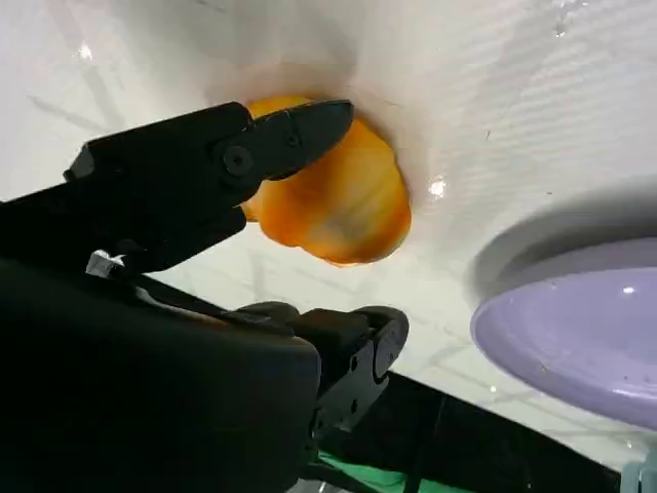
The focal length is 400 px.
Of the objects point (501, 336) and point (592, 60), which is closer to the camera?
point (592, 60)

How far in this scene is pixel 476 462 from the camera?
75.4cm

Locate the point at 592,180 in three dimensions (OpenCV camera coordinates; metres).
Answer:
(0.098, -0.026, 0.148)

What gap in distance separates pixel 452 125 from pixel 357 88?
0.126 feet

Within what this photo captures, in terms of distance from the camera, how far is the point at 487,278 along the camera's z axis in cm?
22.9

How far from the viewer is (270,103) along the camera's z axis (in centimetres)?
16.7

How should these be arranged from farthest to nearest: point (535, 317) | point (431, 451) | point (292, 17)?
point (431, 451)
point (535, 317)
point (292, 17)

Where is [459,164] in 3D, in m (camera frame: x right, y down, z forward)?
(0.054, -0.035, 0.166)

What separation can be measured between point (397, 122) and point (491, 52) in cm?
4.4

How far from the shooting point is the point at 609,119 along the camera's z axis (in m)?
0.13

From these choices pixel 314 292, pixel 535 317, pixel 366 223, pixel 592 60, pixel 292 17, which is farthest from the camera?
pixel 314 292

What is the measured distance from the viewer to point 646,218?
0.500 feet

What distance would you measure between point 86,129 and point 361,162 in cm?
19.7

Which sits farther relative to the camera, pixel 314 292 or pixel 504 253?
pixel 314 292

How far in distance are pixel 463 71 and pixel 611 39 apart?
4.0cm

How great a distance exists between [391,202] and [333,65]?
60mm

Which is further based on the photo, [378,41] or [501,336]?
[501,336]

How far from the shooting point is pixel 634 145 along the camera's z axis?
13.1cm

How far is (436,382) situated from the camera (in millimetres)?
434

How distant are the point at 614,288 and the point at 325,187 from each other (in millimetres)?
146

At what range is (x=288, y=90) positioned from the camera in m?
0.17

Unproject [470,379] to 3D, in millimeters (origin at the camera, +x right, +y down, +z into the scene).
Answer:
(135, 123, 382)

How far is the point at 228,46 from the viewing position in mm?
158
